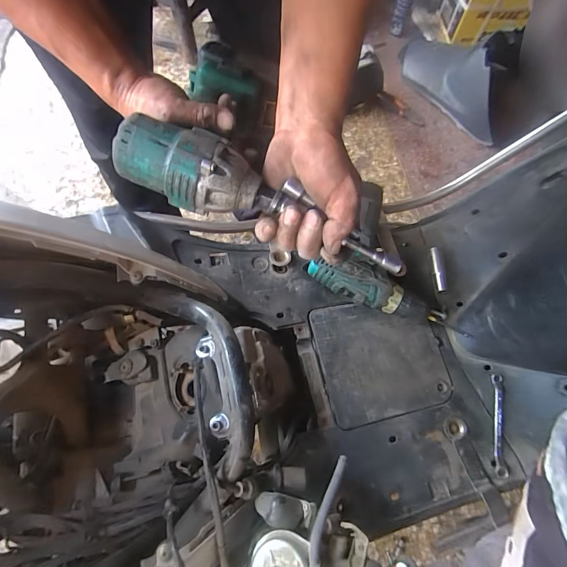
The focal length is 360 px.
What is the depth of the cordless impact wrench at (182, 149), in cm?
36.2
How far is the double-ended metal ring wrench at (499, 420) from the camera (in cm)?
52.5
